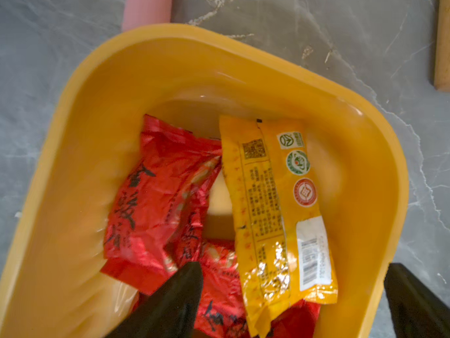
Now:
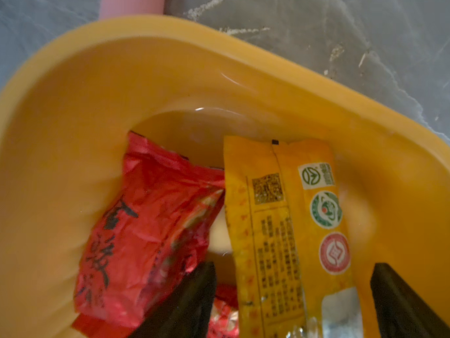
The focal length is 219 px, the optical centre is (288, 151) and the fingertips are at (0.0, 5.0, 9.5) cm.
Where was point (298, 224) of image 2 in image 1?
[277, 172]
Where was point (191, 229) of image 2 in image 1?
[197, 184]
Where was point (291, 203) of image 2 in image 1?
[272, 158]
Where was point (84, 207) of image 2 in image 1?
[113, 172]
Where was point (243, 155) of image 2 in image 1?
[234, 127]
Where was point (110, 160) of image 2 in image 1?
[130, 137]
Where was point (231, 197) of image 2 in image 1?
[227, 156]
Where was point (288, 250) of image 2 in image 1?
[270, 190]
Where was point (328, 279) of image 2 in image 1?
[300, 210]
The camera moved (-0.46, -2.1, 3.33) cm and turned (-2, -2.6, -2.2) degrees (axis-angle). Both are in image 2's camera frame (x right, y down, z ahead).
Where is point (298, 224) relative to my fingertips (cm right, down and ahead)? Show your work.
In image 1: (277, 172)
Lens distortion: small
With the camera's turn undone = (277, 172) rotated by (2, 2.6, 2.2) degrees = (286, 164)
Disparity in y = 164 - 224 = -60 px
Pixels from centre = 164 - 151 = 13 px
Depth = (focal length * move down - pixels from centre * move ahead) / disparity = (219 * (-2.1) - 13 * 3.33) / (-60) = (-459.9 - 43.29) / (-60) = -503.19 / (-60) = 8.4 cm
Right of the camera: about 0.3 cm
Down from the camera: about 2.6 cm
From the fingertips = (right, down, depth) - fingertips = (0.3, 2.6, 8.4) - (0.0, 5.0, 9.5) = (0.3, -2.4, -1.1) cm
Between the fingers? no
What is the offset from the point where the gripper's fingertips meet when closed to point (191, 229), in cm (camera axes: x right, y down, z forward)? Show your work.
In image 1: (197, 184)
Lens distortion: small
With the camera's turn undone = (197, 184) rotated by (2, 2.6, 2.2) degrees = (208, 172)
Disparity in y = 172 - 229 = -57 px
Pixels from centre = 172 - 151 = 21 px
Depth = (focal length * move down - pixels from centre * move ahead) / disparity = (219 * (-2.1) - 21 * 3.33) / (-57) = (-459.9 - 69.93) / (-57) = -529.83 / (-57) = 9.3 cm
Right of the camera: about -4.1 cm
Down from the camera: about 3.1 cm
From the fingertips = (right, down, depth) - fingertips = (-4.1, 3.1, 9.3) - (0.0, 5.0, 9.5) = (-4.1, -1.9, -0.2) cm
Between the fingers? no
